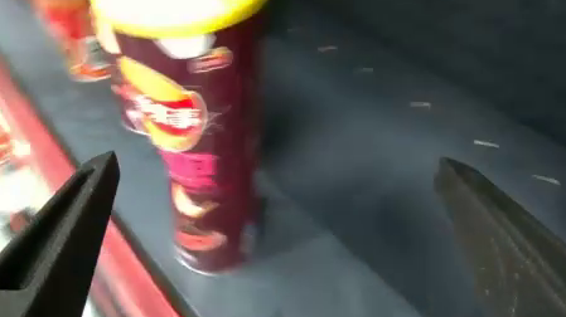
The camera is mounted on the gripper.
**Find the depth of the surface at (x=91, y=172).
a. 4.0in
b. 2.3in**
a

**What is the depth value of the surface at (x=148, y=219)?
a. 13.1in
b. 18.4in**
a

**What's the as-the-crow-flies distance from the surface at (x=91, y=172) to the surface at (x=400, y=73)?
a. 8.9in
b. 16.3in**
b

**Need to know the nearer one: the surface at (x=508, y=213) or the surface at (x=417, y=97).
a. the surface at (x=417, y=97)
b. the surface at (x=508, y=213)**
b

**Give me the depth of the surface at (x=463, y=184).
a. 4.3in
b. 8.2in**
a

**Estimate how far the surface at (x=148, y=219) lies from the surface at (x=417, y=97) in the physical scene.
a. 11.7in
b. 17.0in**
a

